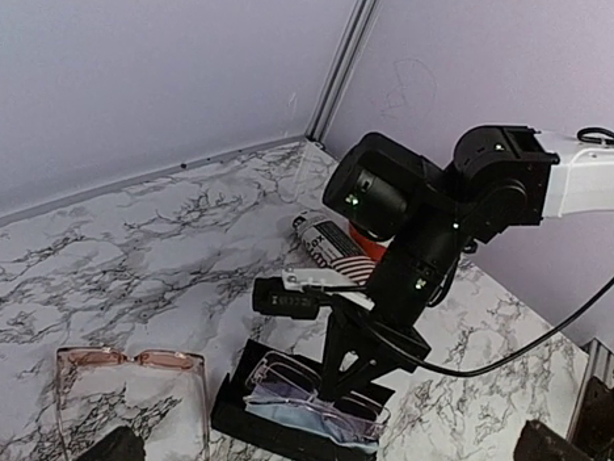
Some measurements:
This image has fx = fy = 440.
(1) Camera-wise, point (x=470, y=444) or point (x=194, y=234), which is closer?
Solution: point (x=470, y=444)
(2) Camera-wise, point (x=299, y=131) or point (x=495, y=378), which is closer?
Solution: point (x=495, y=378)
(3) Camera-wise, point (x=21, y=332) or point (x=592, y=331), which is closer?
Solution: point (x=21, y=332)
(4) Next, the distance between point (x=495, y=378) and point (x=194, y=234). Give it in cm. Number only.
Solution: 46.3
